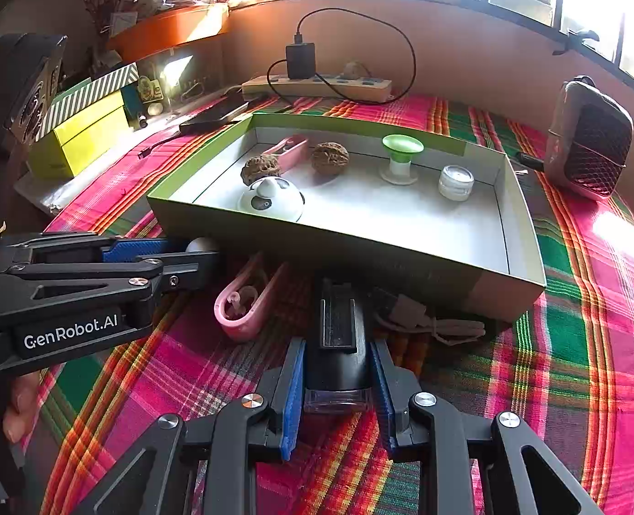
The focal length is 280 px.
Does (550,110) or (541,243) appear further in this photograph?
(550,110)

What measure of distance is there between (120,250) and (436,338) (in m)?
0.17

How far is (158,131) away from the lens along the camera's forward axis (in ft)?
1.23

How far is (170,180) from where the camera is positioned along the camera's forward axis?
0.18 m

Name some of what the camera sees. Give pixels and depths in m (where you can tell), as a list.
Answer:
- beige cord (433, 324)
- small white knob (202, 245): 0.147 m

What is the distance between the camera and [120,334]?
6.9 cm

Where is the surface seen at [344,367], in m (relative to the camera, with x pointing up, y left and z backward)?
(-0.041, -0.010, -0.100)

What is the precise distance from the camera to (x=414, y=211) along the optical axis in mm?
191

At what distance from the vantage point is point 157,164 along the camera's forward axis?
28.2 cm

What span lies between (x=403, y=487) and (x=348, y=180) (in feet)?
0.68

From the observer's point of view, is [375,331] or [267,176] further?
[267,176]

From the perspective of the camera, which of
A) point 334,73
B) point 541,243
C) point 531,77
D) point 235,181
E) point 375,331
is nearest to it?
point 375,331

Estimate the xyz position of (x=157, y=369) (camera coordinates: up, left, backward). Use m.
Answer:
(-0.057, 0.084, -0.122)

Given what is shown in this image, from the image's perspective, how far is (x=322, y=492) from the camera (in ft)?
0.27

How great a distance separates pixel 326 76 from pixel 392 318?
458mm

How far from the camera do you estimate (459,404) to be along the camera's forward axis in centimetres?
10.3

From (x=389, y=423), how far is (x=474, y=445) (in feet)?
0.09

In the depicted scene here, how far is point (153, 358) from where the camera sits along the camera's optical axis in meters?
0.13
